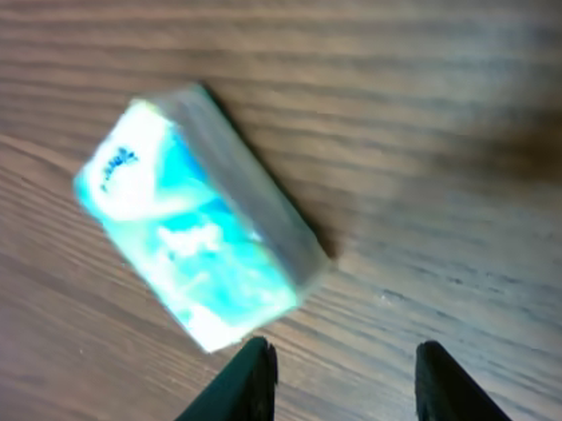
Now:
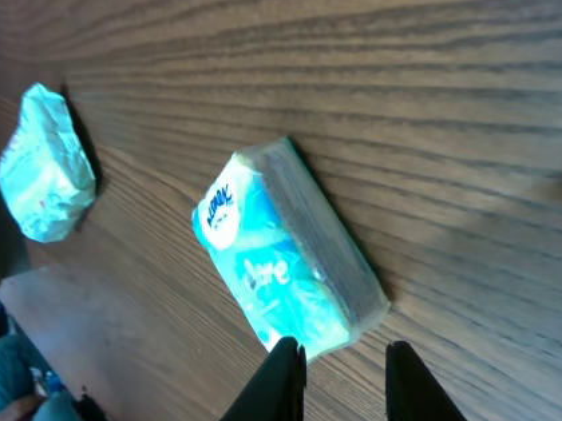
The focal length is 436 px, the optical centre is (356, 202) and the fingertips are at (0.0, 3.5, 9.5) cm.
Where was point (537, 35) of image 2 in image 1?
out of view
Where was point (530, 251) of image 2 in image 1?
[483, 191]
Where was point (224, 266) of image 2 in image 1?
[127, 240]
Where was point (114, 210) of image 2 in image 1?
out of view
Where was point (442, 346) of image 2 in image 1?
[386, 300]
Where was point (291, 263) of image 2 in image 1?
[223, 226]
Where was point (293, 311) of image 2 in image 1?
[228, 282]
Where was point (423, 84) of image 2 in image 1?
[368, 16]
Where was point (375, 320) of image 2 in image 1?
[316, 282]
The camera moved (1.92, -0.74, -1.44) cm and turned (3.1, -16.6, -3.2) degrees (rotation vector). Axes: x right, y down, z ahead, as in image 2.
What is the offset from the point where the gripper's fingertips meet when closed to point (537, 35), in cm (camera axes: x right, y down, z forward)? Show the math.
Same point in image 1: out of view, so can't triangulate
Depth ~ 10.1 cm
Right of the camera = (x - centre x) * depth / focal length = (537 - 356) * 10.1 / 436 = 4.2 cm
Down from the camera = (y - centre y) * depth / focal length = (35 - 202) * 10.1 / 436 = -3.9 cm
From the fingertips = (right, down, depth) - fingertips = (4.2, -3.9, 10.1) - (0.0, 3.5, 9.5) = (4.2, -7.4, 0.6) cm
Would the fingertips close on that exact spot? no
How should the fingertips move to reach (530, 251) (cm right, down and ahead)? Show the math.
Same point in image 1: (483, 191)
Lens distortion: small
Corrected for the turn = (483, 191) rotated by (-3.1, 16.6, 3.2) degrees = (637, 227)
Disparity in x = 637 - 530 = 107 px
Pixels from centre = 637 - 356 = 281 px
Depth = (focal length * move right - pixels from centre * move ahead) / disparity = (436 * 1.92 - 281 * (-1.44)) / 107 = (837.12 - (-404.64)) / 107 = 1241.76 / 107 = 11.6 cm
Right of the camera = (x - centre x) * depth / focal length = (530 - 356) * 11.6 / 436 = 4.6 cm
Down from the camera = (y - centre y) * depth / focal length = (251 - 202) * 11.6 / 436 = 1.3 cm
From the fingertips = (right, down, depth) - fingertips = (4.6, 1.3, 11.6) - (0.0, 3.5, 9.5) = (4.6, -2.2, 2.1) cm
Would the fingertips close on that exact spot? no
